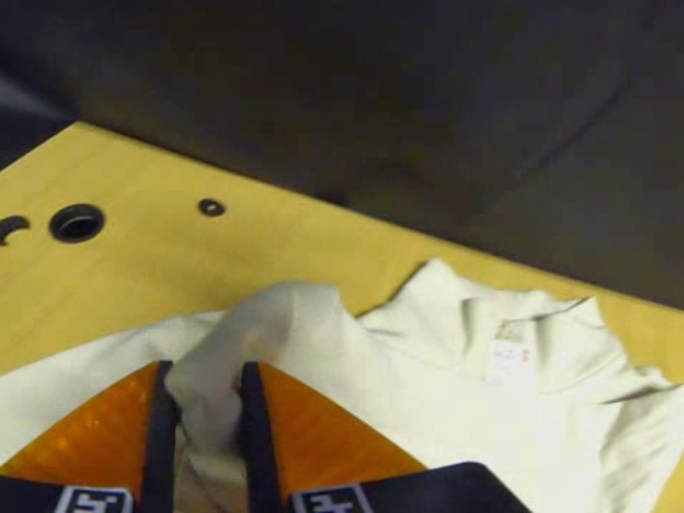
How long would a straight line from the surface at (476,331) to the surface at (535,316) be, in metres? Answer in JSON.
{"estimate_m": 0.061}

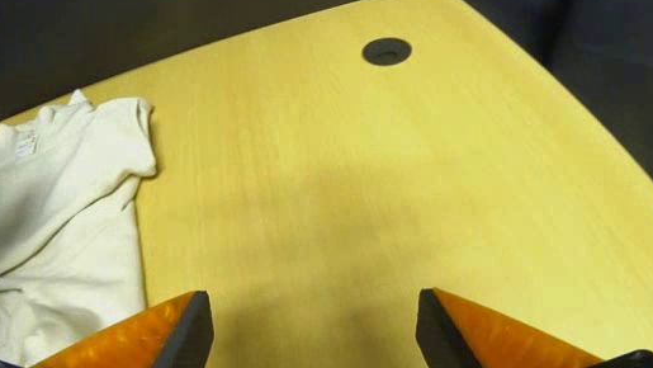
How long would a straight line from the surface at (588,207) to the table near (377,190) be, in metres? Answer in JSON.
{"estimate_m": 0.175}

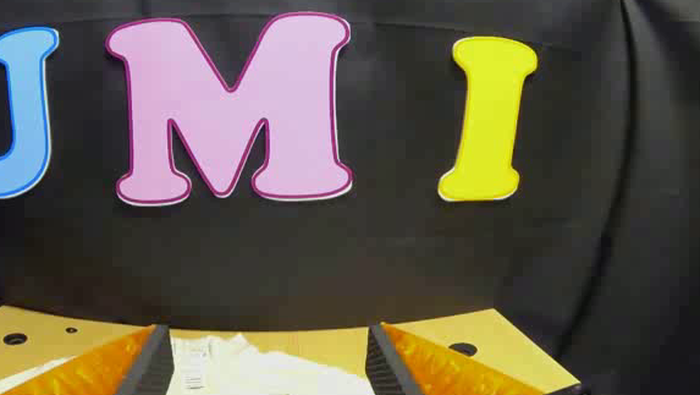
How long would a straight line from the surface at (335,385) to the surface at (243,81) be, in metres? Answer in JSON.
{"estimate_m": 0.546}

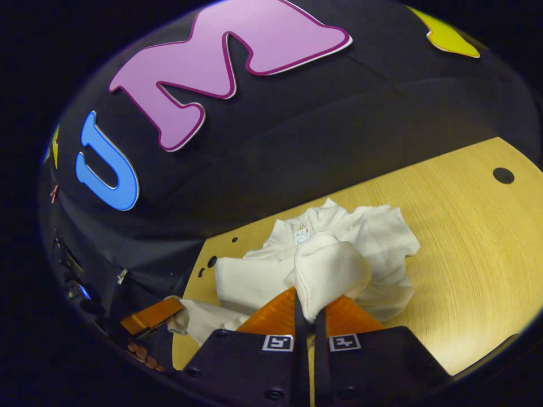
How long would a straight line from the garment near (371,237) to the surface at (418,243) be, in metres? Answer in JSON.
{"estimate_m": 0.080}

